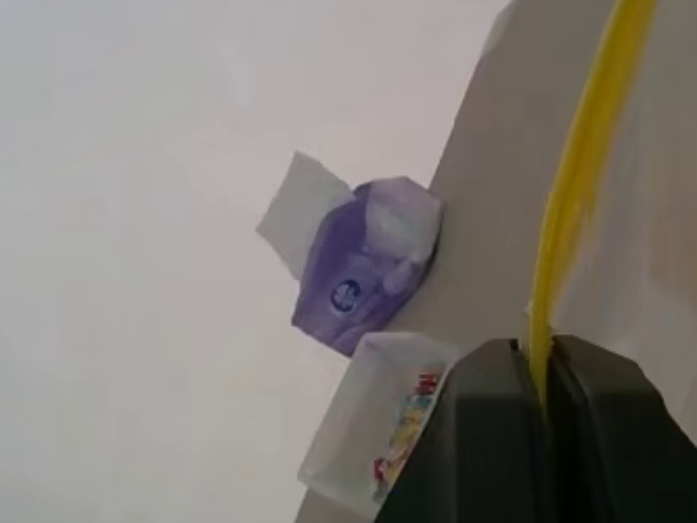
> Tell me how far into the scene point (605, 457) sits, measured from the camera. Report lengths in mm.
66mm.
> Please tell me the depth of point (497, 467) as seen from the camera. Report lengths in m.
0.067m.
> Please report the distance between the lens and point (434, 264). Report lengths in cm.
61.1cm.
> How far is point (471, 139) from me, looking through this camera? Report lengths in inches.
26.7in.
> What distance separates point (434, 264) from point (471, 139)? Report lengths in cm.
13.0cm.
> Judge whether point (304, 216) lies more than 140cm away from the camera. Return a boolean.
False
